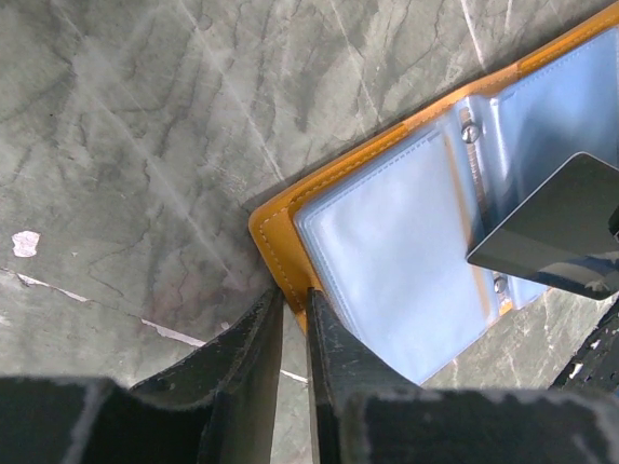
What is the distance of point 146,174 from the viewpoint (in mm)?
121

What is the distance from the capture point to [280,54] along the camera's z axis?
0.409 feet

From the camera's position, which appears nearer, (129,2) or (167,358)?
(129,2)

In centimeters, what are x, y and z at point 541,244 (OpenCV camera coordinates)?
(8.6, 0.5, 17.1)

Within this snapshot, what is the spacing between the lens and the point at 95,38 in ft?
0.35

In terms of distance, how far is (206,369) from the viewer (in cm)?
8.2

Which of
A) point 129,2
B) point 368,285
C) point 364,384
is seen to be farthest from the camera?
point 368,285

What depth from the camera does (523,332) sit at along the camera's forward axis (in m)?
0.22

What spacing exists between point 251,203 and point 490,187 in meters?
0.09

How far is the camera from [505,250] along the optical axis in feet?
0.56

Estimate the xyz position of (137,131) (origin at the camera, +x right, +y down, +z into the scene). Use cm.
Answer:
(-4.3, -2.5, 11.6)

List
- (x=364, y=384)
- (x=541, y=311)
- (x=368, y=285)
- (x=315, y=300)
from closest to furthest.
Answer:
1. (x=364, y=384)
2. (x=315, y=300)
3. (x=368, y=285)
4. (x=541, y=311)

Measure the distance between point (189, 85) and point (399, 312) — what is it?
0.335 ft

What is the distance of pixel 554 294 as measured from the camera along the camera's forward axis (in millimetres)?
221

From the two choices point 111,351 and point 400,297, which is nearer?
point 111,351

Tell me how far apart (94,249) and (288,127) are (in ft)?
0.20

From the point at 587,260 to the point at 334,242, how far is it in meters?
0.11

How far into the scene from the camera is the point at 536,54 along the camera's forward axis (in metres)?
0.16

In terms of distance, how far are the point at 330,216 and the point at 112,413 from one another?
0.360 feet

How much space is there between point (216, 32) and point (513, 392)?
0.11m

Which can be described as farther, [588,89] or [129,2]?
[588,89]

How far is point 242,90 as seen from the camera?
0.406 ft

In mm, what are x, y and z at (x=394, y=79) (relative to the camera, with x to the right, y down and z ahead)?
(26, -46, 142)
